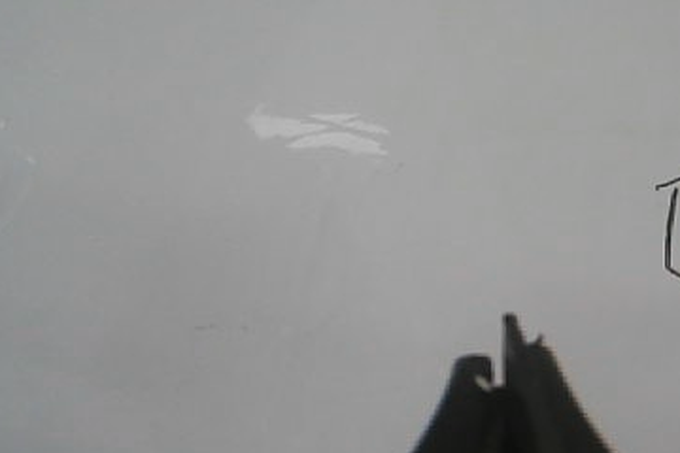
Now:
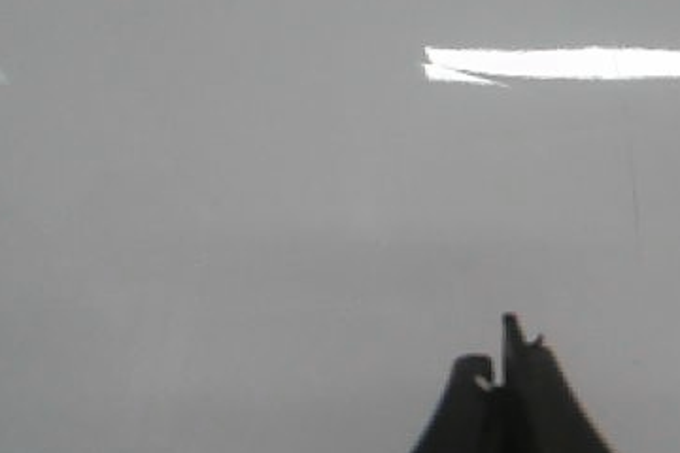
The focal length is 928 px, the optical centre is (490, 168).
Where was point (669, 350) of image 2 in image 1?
out of view
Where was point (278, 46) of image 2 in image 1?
out of view
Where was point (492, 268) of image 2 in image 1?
out of view
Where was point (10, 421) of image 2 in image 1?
out of view
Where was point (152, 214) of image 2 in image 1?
out of view
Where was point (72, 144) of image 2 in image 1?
out of view
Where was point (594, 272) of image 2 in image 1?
out of view
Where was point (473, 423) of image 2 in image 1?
on the gripper
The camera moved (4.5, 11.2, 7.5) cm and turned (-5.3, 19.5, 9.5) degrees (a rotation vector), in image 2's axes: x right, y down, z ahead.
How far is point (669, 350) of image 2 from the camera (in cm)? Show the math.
Same point in image 1: out of view, so can't triangulate
Estimated depth ≈ 35.9 cm
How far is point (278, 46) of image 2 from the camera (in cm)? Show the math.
Same point in image 1: out of view, so can't triangulate
Estimated depth ≈ 35.5 cm
